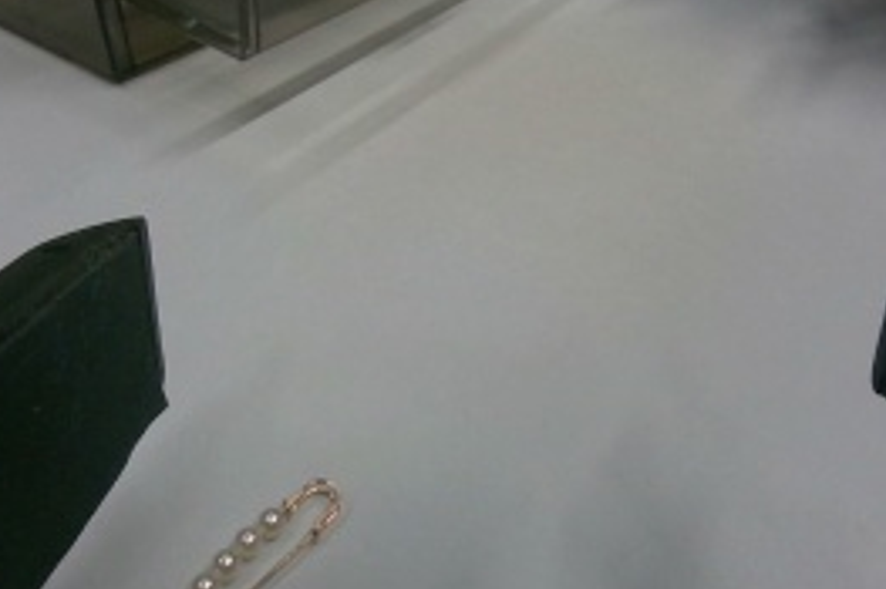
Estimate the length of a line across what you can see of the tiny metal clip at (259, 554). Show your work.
Real size ≈ 1.2 cm
Edges: (240, 533), (278, 576)
Size in the image = √((278 − 240)² + (576 − 533)²) = 57 px
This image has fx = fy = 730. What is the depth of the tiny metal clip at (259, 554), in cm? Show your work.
Distance from the camera = focal length × real size ÷ size in the image = 730 × 1.2 ÷ 57 = 15.4 cm
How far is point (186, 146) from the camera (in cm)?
25.4
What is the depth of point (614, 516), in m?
0.160
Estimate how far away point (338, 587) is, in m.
0.145
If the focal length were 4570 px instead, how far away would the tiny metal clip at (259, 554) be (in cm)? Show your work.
Distance from the camera = focal length × real size ÷ size in the image = 4570 × 1.2 ÷ 57 = 96.2 cm
